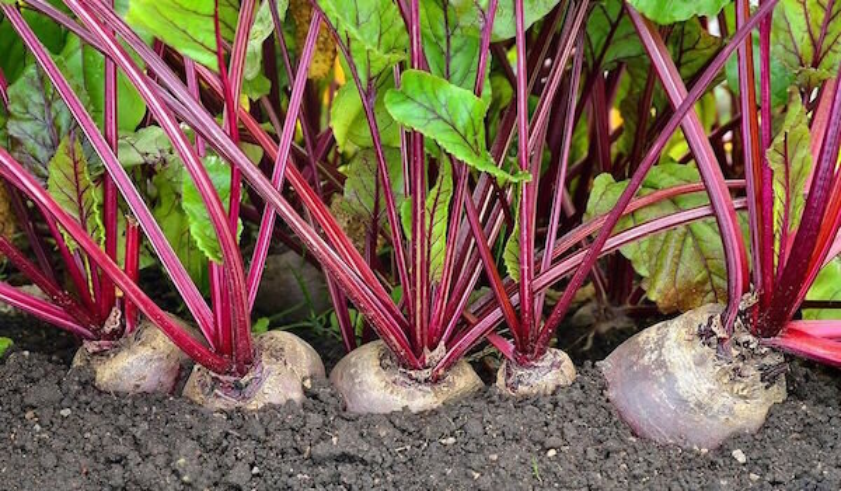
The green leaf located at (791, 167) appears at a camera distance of 69.7 cm.
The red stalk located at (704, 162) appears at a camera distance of 71.8 cm.
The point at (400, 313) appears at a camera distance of 74.3 cm.
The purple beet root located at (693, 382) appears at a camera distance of 73.1 cm.
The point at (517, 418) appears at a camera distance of 74.1 cm.
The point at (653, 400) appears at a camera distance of 74.0 cm.
